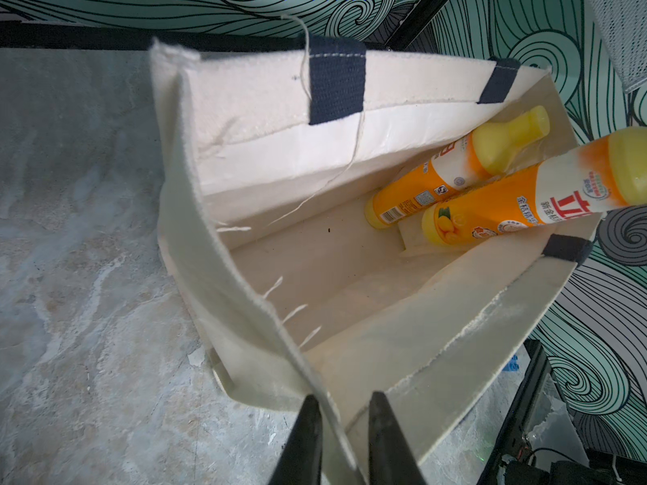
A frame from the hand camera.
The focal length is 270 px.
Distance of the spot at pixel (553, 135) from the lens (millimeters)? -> 254 millimeters from the camera.
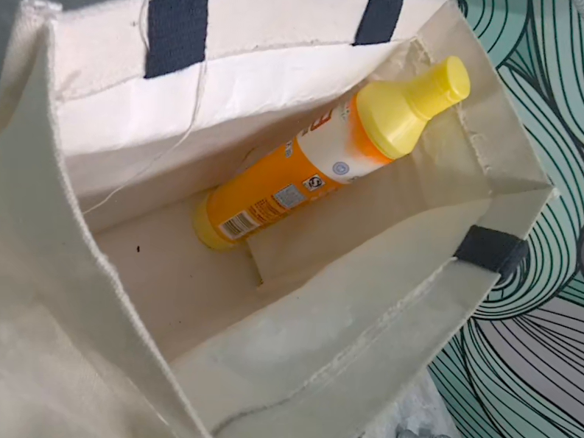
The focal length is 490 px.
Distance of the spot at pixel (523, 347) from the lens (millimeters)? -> 731 millimeters from the camera.
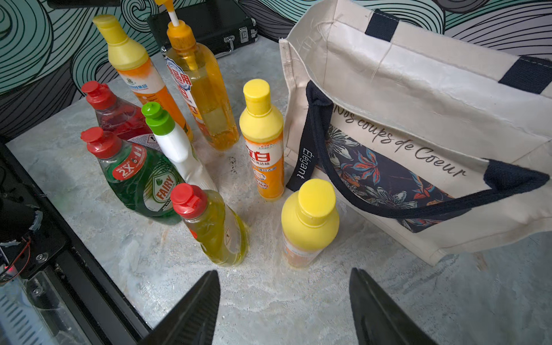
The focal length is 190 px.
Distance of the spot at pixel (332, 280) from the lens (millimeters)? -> 332 millimeters from the camera.
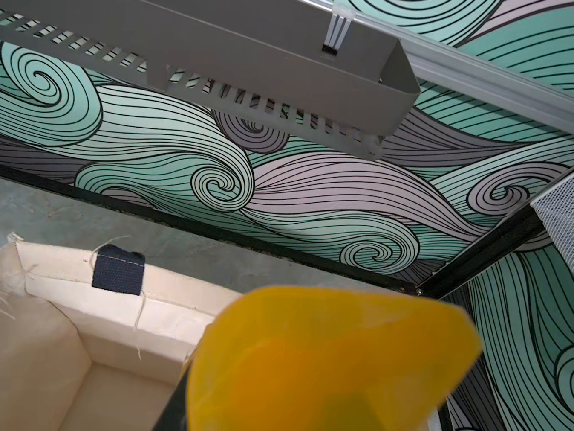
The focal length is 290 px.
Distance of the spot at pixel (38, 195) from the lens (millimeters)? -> 469 millimeters from the camera.
